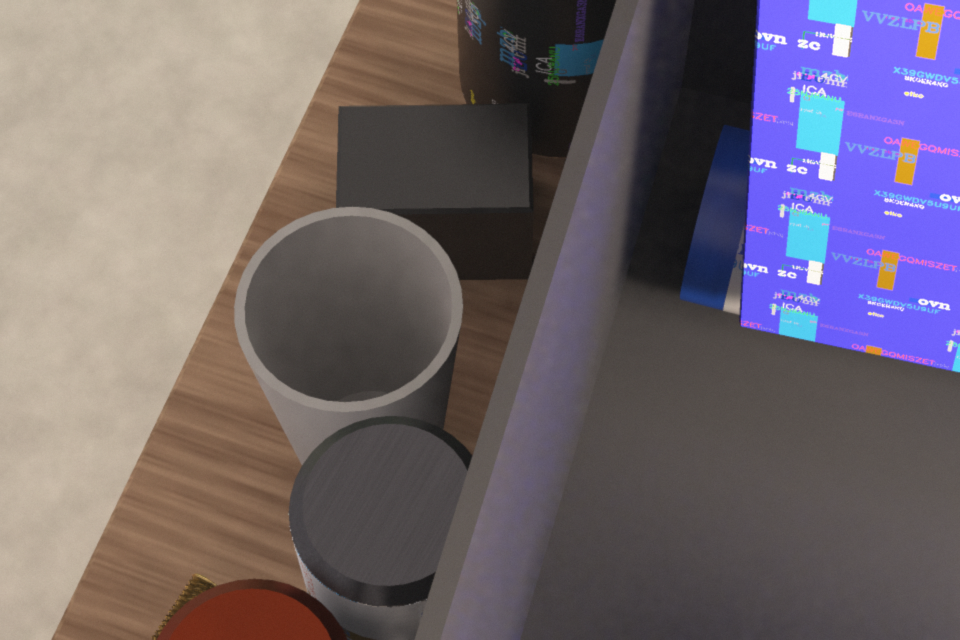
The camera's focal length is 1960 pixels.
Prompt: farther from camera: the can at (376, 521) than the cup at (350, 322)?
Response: no

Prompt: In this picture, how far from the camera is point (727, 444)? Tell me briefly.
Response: I'd say 66.0 cm.

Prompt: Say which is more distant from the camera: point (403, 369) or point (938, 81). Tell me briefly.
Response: Point (403, 369) is deeper.

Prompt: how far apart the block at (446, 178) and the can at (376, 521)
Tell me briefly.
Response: Straight line: 17.3 cm.

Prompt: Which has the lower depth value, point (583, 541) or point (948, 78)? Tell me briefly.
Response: Point (948, 78), by the look of it.

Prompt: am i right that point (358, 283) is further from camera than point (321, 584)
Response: yes

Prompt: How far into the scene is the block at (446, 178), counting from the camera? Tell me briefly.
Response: 65.0 cm or so.

